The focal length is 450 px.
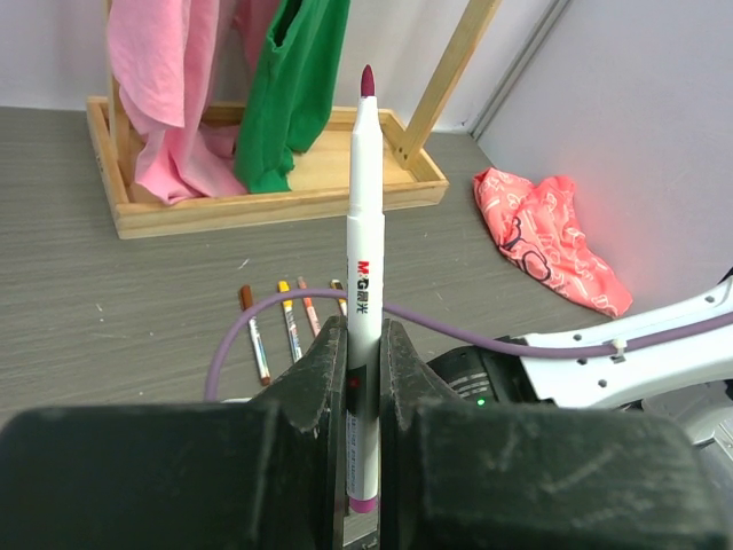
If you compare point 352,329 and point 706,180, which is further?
point 706,180

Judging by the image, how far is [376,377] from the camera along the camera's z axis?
0.127 metres

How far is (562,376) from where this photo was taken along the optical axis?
289 mm

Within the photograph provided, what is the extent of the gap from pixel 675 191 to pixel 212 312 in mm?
830

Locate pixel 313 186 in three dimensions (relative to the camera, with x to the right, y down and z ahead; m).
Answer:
(-0.092, -0.156, 0.775)

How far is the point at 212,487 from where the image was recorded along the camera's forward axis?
0.031m

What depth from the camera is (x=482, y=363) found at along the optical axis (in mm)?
303

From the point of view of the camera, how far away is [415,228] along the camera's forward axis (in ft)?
2.684

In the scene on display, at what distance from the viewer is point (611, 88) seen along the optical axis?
0.886 m

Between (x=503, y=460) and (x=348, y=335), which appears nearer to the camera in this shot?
(x=503, y=460)

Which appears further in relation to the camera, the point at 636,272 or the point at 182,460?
the point at 636,272

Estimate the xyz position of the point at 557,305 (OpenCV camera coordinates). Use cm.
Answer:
(35.6, 5.3, 83.6)

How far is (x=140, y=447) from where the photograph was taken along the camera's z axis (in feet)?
0.108

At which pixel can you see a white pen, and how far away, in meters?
(362, 218), 0.114 meters

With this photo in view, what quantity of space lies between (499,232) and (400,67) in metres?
0.392

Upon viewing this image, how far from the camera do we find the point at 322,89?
2.383 feet

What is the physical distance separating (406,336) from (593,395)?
21.3cm

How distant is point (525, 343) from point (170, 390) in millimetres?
379
